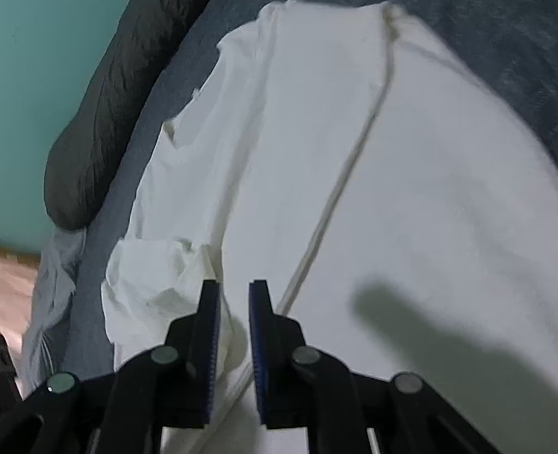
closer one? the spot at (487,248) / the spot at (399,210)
The spot at (487,248).
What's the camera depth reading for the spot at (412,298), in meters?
Approx. 0.13 meters.
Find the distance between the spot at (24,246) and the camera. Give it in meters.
Approx. 1.69 meters.
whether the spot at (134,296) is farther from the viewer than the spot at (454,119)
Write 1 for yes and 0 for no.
1
